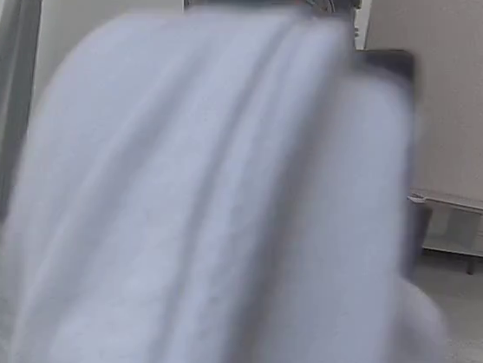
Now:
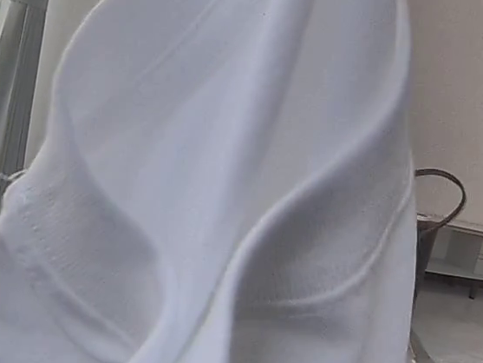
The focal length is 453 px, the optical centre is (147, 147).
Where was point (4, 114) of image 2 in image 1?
[4, 104]
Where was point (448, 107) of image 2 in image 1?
[448, 84]
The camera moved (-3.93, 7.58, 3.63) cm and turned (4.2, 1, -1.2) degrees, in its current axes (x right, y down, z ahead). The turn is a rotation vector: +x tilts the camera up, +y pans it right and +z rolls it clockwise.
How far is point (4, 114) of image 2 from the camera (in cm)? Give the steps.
In image 1: (4, 104)
Lens distortion: small
Without the rotation = (4, 104) rotated by (-4.2, -1, 1.2) degrees = (-3, 134)
Disparity in y = 134 - 114 = 20 px
Pixels from centre = 134 - 147 = -13 px
Depth = (focal length * move down - pixels from centre * move ahead) / disparity = (453 * 7.58 - (-13) * 3.63) / 20 = (3433.74 - (-47.19)) / 20 = 3480.93 / 20 = 174.0 cm
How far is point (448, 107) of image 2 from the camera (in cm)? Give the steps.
In image 1: (448, 84)
Lens distortion: too large to triangulate
Depth by eye ~ 230.9 cm
